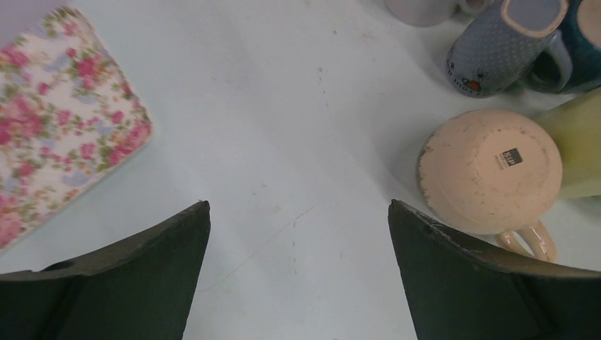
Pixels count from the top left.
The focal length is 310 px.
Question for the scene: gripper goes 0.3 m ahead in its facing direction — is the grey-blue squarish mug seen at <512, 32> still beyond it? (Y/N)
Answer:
N
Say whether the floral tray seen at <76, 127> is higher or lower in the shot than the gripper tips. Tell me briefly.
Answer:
In the shot, the floral tray seen at <76, 127> appears higher than the gripper tips.
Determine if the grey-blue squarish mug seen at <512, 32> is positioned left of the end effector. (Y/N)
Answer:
N
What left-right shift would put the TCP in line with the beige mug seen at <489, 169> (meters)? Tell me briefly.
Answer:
Best guess: 0.132 m right.
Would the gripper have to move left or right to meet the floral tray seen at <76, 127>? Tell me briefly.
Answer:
The answer is left.
